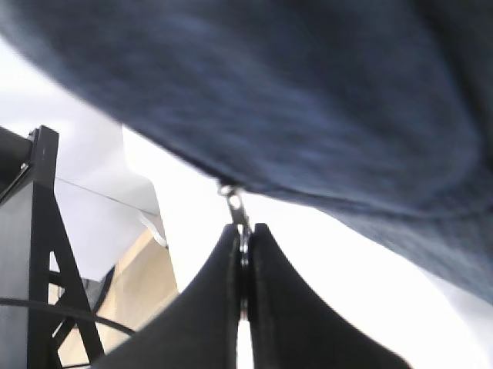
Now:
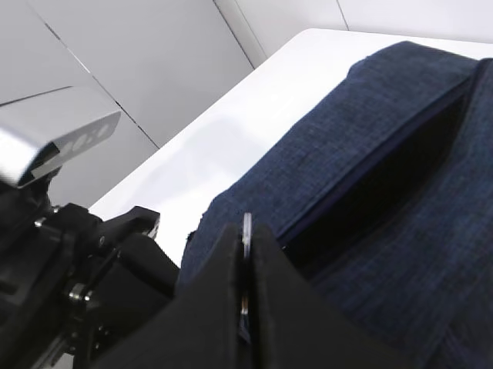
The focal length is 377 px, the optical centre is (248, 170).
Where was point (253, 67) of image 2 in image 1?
out of view
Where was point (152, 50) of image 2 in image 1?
out of view
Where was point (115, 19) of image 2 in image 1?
out of view
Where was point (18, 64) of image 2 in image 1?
out of view
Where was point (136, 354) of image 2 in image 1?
on the gripper
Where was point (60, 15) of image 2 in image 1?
out of view
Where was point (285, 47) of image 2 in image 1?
out of view
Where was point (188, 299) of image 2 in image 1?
on the gripper
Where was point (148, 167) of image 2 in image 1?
out of view
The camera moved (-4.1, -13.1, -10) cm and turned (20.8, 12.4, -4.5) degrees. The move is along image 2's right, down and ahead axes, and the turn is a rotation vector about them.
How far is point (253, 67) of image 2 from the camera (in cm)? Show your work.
In image 1: out of view, so can't triangulate
Depth by eye ≈ 121.2 cm
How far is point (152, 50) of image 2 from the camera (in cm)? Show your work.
In image 1: out of view, so can't triangulate
Depth by eye ≈ 104.7 cm
